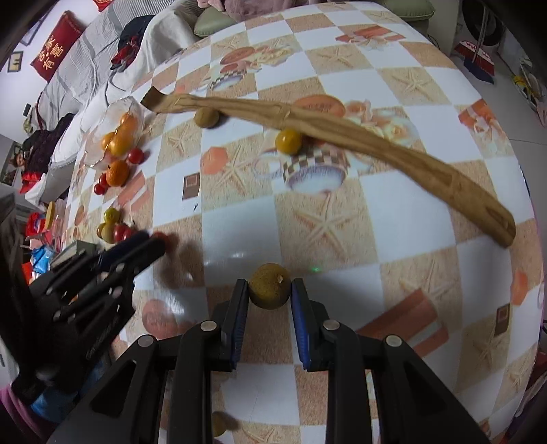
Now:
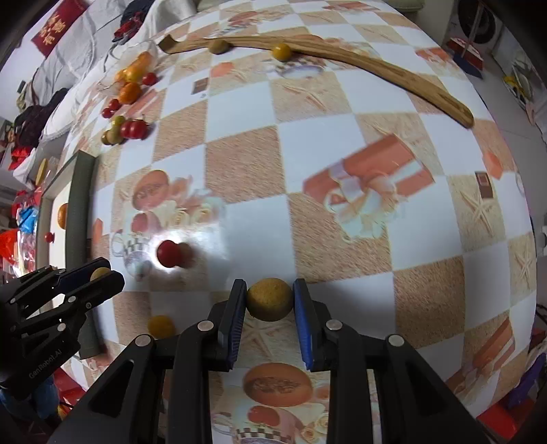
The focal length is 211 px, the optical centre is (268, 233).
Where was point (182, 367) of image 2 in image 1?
on the gripper
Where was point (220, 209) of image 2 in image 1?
hidden
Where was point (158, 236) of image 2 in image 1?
hidden
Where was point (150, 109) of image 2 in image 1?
[141, 205]
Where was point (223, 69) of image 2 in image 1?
[215, 160]
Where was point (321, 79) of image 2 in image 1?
[343, 197]
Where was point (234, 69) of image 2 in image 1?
[229, 163]
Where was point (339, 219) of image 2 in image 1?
hidden
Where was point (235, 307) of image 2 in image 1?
on the gripper
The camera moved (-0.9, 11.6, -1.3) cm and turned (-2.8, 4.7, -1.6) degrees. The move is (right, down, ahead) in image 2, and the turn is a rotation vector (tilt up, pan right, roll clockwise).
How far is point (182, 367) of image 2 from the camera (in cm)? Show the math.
Same point in image 1: it moves with the camera, so can't triangulate
Depth by eye: about 5.3 cm
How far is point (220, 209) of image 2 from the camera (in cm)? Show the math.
Same point in image 1: hidden, so can't triangulate
Depth by eye: about 15.9 cm
